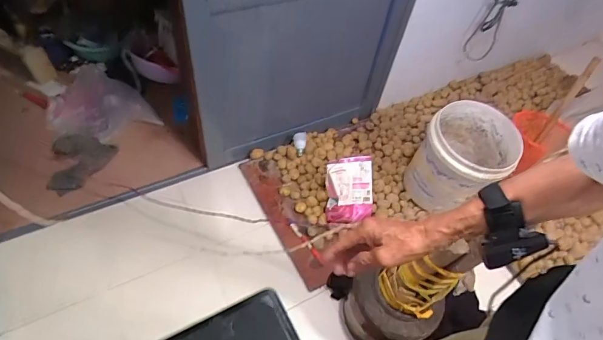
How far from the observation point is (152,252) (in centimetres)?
132.8

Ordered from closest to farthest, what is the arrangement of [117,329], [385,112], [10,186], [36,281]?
[36,281]
[117,329]
[10,186]
[385,112]

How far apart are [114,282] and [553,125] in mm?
1590

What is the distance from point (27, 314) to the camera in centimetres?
112.6

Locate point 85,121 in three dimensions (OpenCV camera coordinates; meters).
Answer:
(-0.984, -0.222, 1.730)

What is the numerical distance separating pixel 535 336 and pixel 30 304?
1.327m

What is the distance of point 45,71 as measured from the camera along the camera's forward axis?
5.324 ft

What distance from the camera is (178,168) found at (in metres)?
1.602

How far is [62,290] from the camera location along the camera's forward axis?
119.8 cm

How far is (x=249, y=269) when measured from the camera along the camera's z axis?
126.0 centimetres

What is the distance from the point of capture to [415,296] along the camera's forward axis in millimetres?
899

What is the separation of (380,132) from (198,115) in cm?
78.1

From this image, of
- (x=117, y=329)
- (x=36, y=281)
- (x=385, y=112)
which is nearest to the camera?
(x=36, y=281)

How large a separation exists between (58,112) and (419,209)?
5.198 ft

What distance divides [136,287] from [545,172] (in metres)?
1.279

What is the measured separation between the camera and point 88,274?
1244 mm

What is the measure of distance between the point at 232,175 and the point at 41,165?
69.2cm

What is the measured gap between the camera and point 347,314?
1.216 m

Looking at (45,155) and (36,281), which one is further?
(45,155)

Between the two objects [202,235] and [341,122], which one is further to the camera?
[341,122]

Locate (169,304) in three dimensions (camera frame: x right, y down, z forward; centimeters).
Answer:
(-47.6, 48.4, 137.0)

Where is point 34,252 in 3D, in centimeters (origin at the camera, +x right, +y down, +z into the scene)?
(-83.4, 25.7, 118.9)
